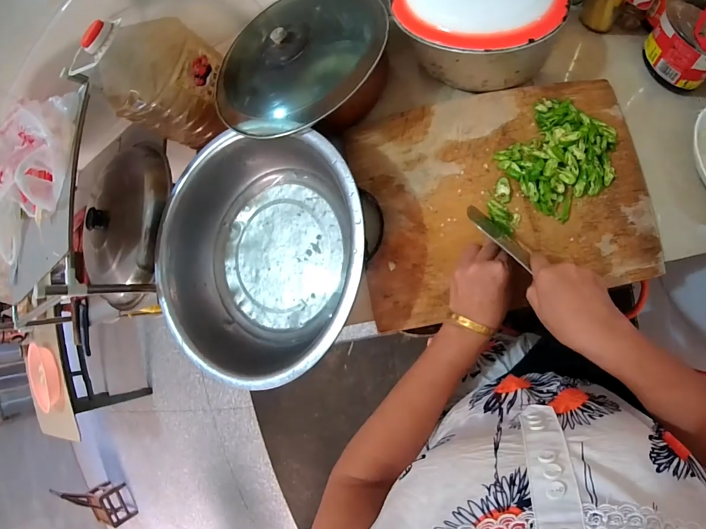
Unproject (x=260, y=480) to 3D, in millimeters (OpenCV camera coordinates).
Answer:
(-444, 887, 1330)

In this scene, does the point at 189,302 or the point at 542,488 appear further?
the point at 189,302

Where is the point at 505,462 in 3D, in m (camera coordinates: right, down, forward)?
(0.098, 0.134, 0.204)

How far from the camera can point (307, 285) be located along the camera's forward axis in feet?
1.699

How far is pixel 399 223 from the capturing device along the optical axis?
46.9 centimetres

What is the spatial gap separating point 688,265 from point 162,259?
1.032 metres

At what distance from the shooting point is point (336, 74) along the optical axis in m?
0.530

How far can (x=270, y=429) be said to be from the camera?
1316 millimetres

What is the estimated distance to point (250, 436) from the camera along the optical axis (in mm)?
1372

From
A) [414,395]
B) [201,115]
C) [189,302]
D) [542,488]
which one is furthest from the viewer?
[189,302]

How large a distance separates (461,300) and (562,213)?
6.97 inches

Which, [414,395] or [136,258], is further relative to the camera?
[136,258]

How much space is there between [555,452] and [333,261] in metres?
0.371

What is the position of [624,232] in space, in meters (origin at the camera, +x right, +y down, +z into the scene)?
(0.334, -0.048, 0.364)

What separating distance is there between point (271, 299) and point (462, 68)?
0.410 meters

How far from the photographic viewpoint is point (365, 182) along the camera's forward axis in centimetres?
48.5

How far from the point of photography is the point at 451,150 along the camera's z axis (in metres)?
0.449

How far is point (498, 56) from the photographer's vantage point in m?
0.351

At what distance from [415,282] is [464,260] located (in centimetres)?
9.2

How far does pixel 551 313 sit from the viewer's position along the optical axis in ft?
0.960

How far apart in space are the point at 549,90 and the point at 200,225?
559 millimetres

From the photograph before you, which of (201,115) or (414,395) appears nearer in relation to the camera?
(414,395)

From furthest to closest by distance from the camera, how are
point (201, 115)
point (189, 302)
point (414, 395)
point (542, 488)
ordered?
point (189, 302) → point (201, 115) → point (414, 395) → point (542, 488)
